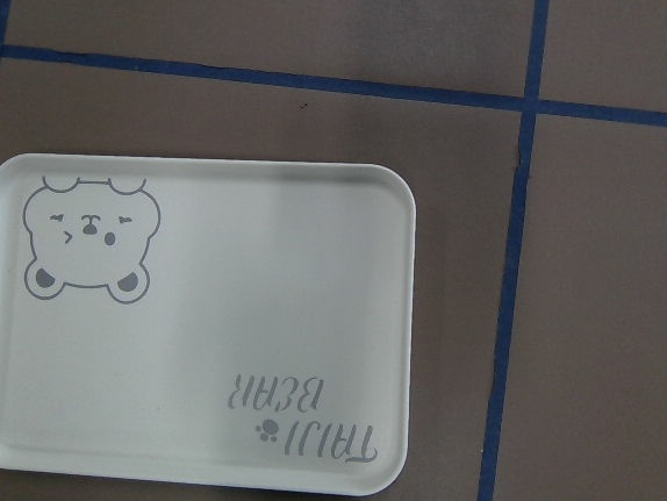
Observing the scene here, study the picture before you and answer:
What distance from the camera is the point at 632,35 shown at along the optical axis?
0.375m

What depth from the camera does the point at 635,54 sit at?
37.4cm

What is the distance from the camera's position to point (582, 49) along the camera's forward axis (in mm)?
377

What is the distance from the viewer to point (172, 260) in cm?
39.0

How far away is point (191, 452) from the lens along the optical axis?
0.381m

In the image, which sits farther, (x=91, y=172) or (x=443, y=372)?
(x=91, y=172)

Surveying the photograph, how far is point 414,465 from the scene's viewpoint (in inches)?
14.54

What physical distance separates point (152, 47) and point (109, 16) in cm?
4.2

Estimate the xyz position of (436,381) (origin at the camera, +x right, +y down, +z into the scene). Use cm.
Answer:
(7.1, 9.1, 37.1)

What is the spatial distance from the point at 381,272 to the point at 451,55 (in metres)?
0.165

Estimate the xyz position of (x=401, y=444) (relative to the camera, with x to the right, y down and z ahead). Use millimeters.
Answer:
(46, 132, 366)

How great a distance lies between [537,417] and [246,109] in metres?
0.298

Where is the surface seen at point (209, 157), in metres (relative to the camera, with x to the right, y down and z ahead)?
(-0.090, -0.068, 0.394)

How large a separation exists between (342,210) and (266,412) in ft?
0.494

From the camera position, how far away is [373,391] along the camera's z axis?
37.3cm

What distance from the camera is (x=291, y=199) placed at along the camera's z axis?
385 millimetres

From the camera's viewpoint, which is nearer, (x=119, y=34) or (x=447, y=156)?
(x=447, y=156)

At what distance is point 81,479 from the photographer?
1.269 ft

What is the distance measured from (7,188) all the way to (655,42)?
0.480 m

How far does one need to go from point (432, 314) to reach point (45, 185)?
0.297m
